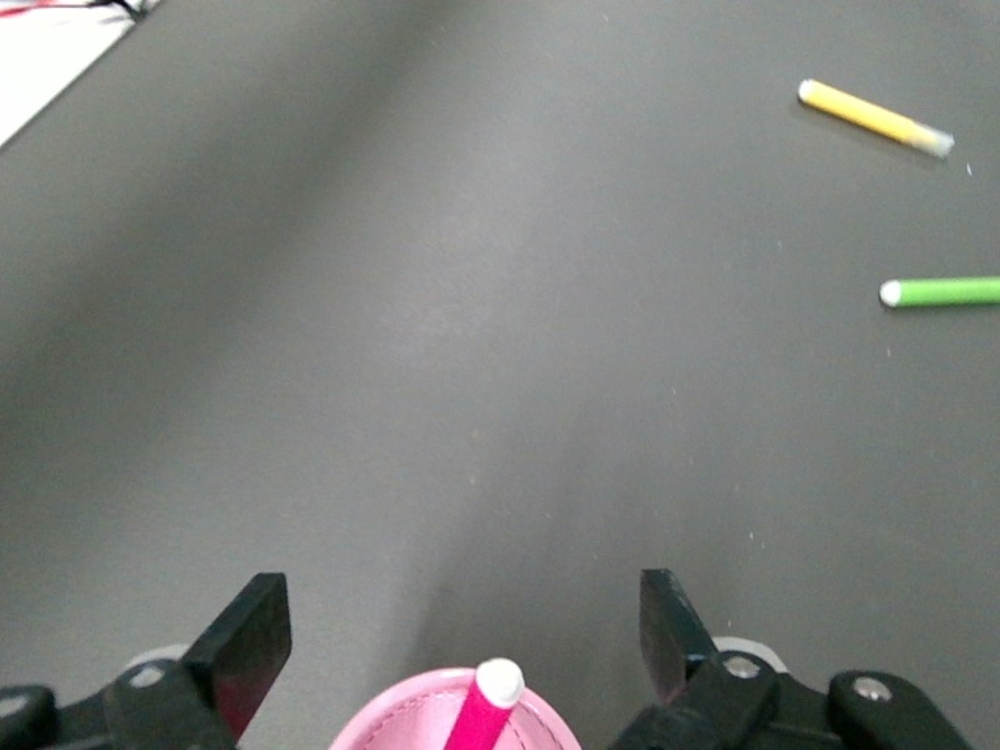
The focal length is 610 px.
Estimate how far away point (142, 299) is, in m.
0.353
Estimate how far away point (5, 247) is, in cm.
35.8
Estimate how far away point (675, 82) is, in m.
0.511
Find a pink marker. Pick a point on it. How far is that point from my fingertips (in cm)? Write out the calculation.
Where the fingertips would meet: at (466, 610), depth ≈ 16.4 cm
Pink marker: at (486, 713), depth ≈ 19.1 cm
Ahead = object depth − fingertip depth = 19.1 − 16.4 = 2.7 cm
Right of the fingertips ≈ 0.5 cm
Down from the fingertips ≈ 4.3 cm
Distance = √(ahead² + right² + down²) = √(2.7² + 0.5² + 4.3²) = 5.1 cm
